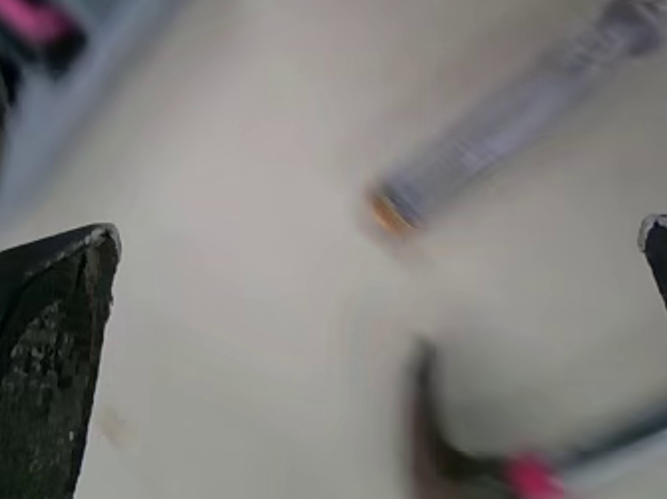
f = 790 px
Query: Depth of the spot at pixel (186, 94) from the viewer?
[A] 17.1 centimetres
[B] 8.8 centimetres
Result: A
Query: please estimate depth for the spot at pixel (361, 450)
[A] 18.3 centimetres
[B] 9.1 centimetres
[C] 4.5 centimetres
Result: A
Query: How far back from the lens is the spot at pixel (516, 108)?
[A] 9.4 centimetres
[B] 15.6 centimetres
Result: B
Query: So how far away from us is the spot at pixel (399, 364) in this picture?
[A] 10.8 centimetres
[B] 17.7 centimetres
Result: B
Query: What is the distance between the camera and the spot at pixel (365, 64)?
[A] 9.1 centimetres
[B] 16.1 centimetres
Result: B
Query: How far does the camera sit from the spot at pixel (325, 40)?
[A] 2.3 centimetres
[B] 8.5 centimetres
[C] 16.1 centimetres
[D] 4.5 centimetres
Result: C
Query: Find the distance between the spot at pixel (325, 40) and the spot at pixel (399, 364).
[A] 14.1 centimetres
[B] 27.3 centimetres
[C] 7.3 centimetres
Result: C
